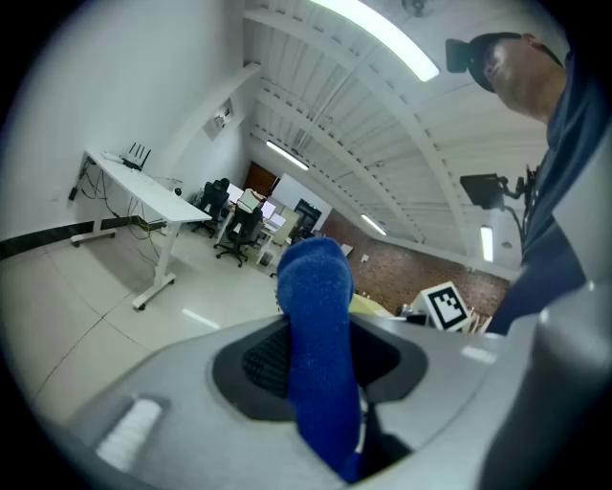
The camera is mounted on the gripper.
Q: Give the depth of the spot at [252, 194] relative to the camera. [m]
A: I'd say 2.043 m.
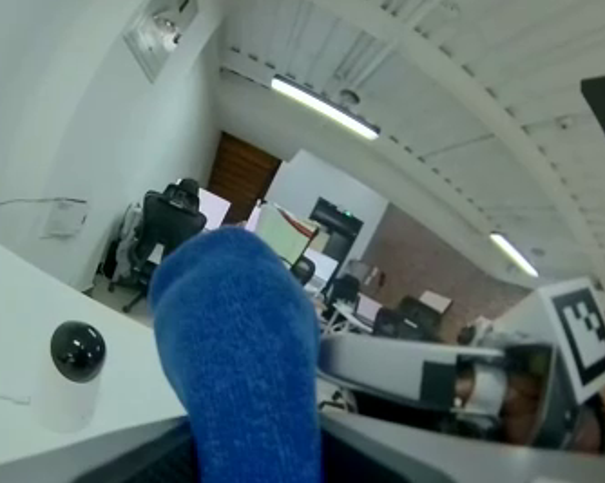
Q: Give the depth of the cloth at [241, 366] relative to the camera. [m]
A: I'd say 0.071 m.
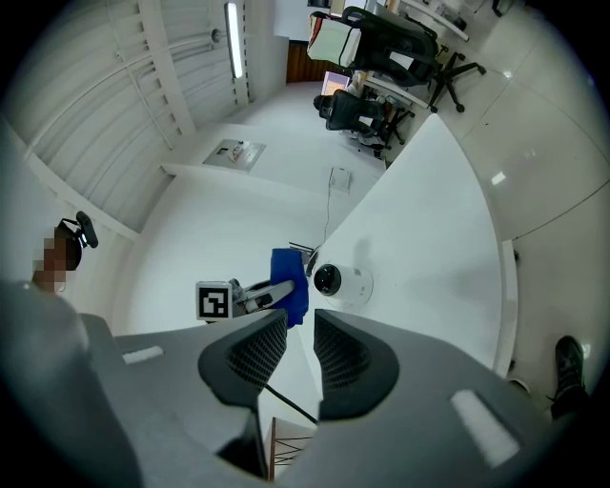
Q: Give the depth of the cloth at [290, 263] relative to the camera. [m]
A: I'd say 0.291 m.
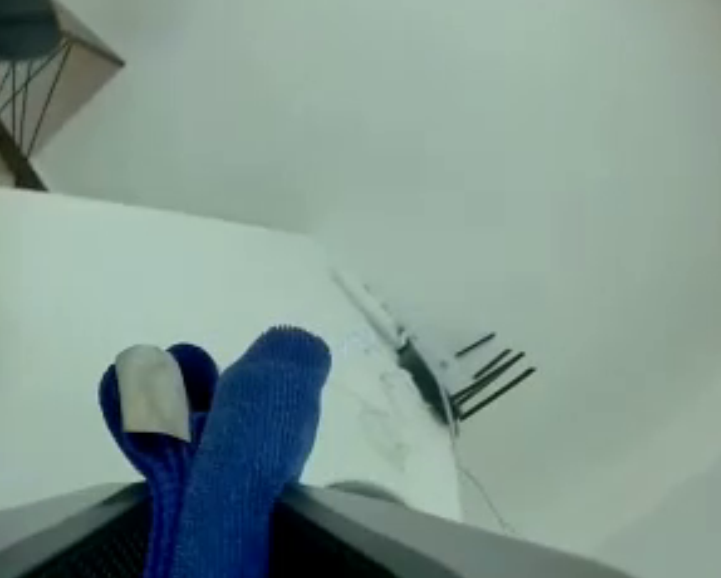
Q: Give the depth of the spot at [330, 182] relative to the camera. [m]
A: I'd say 1.051 m.
